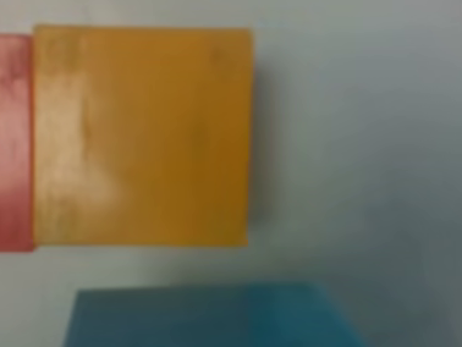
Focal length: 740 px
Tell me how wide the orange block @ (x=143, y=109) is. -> About 4.1 cm, judging by the image.
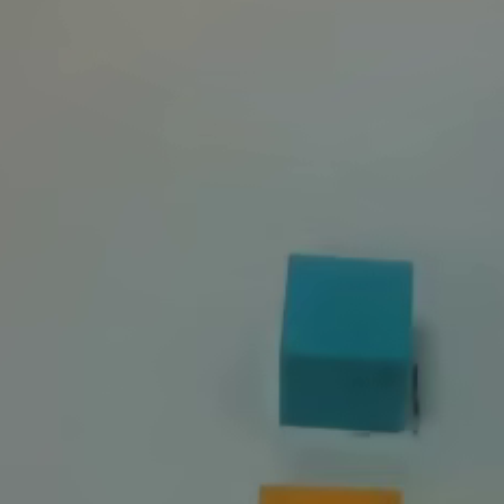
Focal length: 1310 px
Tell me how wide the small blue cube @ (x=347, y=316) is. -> About 4.1 cm, judging by the image.
